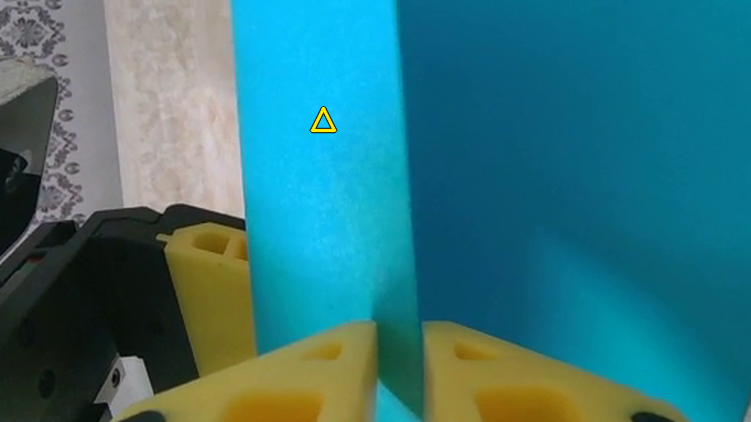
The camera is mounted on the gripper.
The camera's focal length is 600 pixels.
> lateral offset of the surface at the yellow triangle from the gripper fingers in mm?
12 millimetres left
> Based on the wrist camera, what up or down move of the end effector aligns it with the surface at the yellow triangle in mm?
32 millimetres up
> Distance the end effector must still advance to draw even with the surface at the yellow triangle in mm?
About 17 millimetres
